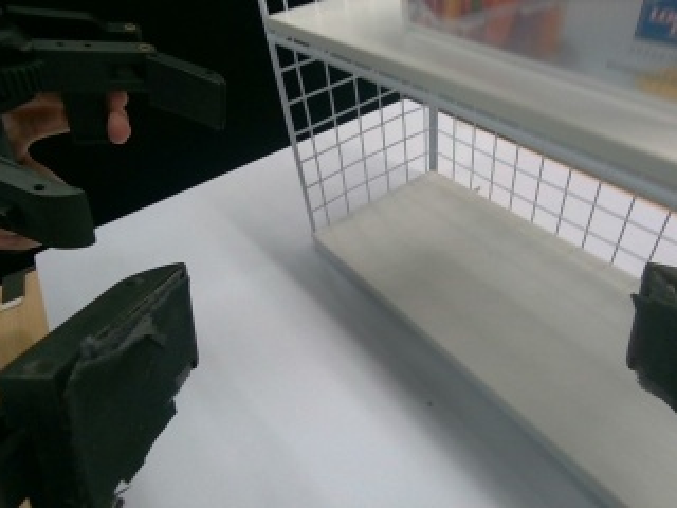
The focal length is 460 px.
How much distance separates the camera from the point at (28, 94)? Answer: 8.0 inches.
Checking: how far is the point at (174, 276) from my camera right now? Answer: 3.3 inches.
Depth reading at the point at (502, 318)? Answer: 12.8 inches.
